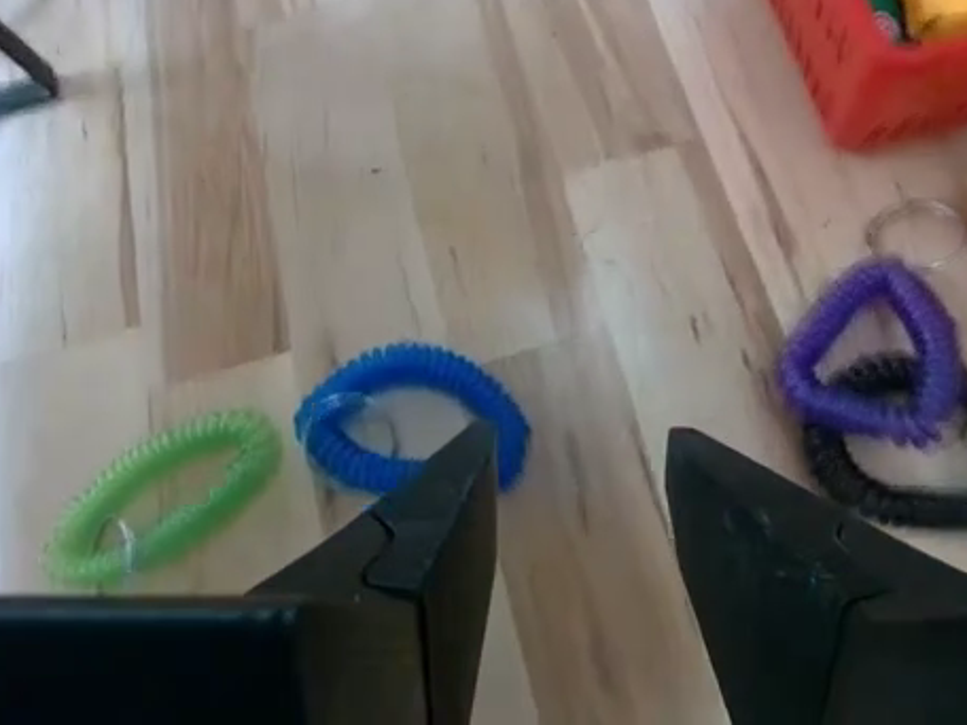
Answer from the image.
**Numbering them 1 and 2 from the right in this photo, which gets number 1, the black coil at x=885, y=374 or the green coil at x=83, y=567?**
the black coil

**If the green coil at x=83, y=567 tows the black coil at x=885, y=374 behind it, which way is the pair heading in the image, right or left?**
left

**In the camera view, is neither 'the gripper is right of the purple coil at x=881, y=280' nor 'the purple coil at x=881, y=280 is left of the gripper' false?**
no

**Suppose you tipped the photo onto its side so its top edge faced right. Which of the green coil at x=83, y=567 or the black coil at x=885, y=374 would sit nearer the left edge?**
the green coil

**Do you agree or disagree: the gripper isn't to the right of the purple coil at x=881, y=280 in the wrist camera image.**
agree

